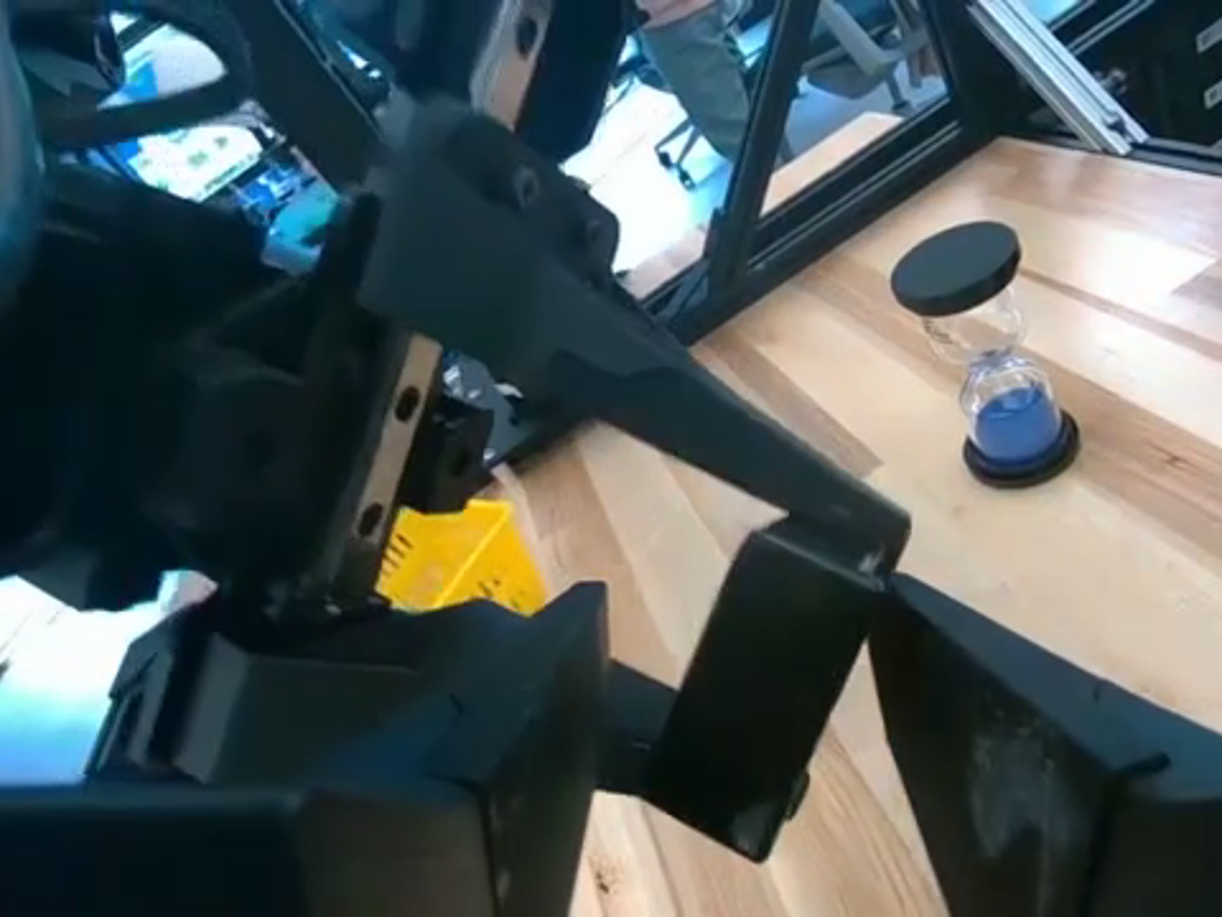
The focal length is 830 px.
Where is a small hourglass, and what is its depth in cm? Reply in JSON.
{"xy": [958, 268], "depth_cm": 29.2}
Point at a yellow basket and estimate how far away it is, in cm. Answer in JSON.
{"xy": [454, 536], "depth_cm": 46.8}
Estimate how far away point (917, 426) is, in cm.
39.7
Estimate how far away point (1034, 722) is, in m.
0.067
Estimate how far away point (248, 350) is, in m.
0.118
